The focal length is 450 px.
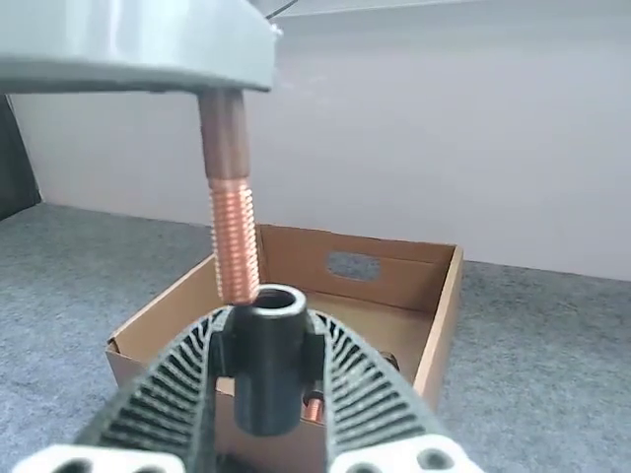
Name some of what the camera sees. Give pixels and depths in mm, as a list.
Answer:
- box [439,314]: 264 mm
- black sleeve [265,378]: 111 mm

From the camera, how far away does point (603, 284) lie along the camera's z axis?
0.399m

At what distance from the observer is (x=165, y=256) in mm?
515

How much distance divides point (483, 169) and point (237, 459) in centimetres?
31.3

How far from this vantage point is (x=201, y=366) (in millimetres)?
99

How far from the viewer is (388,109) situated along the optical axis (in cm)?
42.0

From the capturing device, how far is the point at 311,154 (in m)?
0.475

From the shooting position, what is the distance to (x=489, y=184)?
16.32 inches

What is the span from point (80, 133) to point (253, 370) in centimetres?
59.2

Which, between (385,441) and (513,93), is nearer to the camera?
(385,441)

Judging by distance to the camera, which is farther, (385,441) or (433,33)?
(433,33)

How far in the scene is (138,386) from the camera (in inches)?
3.57

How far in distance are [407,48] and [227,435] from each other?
0.331 m

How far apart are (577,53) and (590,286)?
197mm

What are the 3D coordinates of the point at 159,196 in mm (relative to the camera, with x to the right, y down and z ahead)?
(-197, -42, 591)

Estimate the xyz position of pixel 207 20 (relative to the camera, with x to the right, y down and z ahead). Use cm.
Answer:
(-1.5, -3.2, 6.9)

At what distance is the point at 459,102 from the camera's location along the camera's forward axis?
393 mm

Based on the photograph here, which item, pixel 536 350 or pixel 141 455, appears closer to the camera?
pixel 141 455
